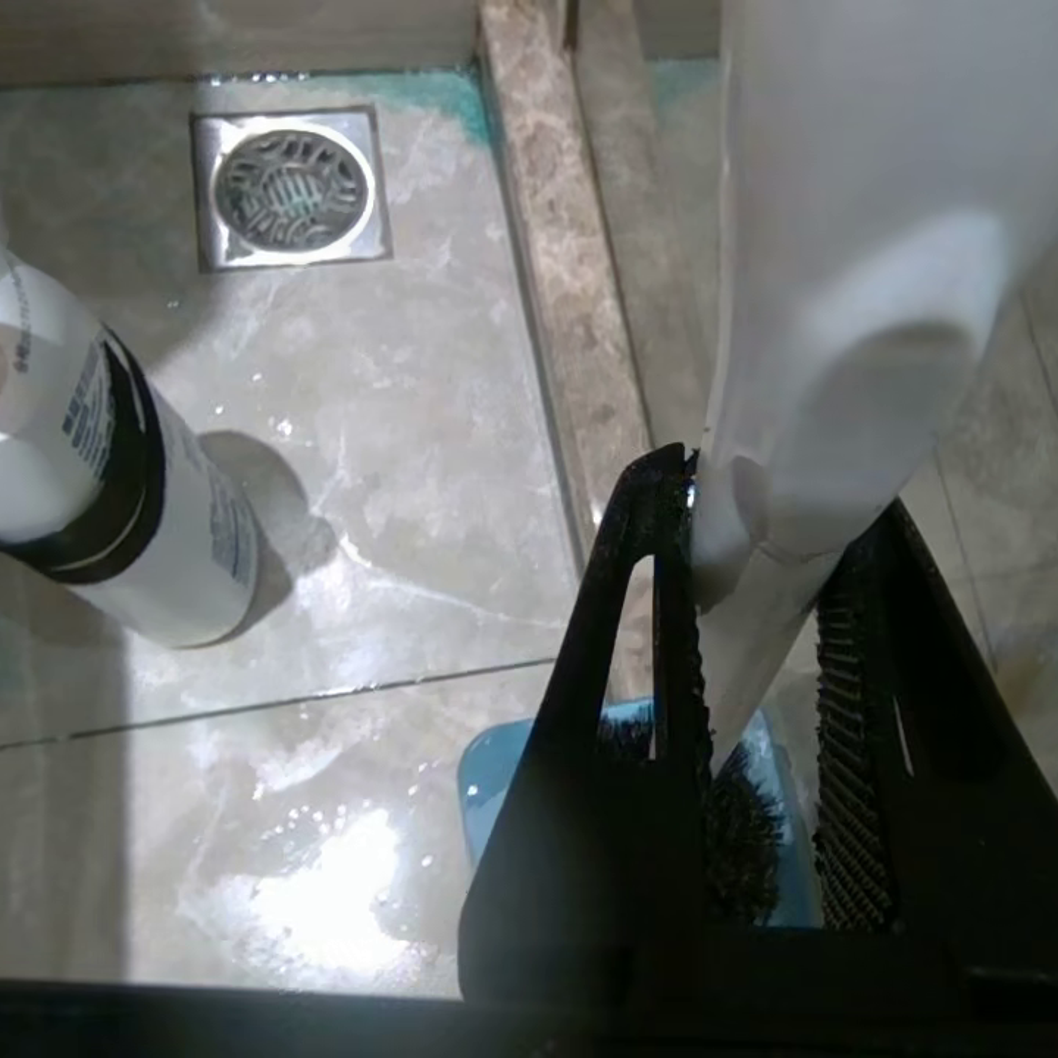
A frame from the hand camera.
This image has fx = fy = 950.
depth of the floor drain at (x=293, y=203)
52.8 cm.
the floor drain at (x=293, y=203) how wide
9.7 cm.
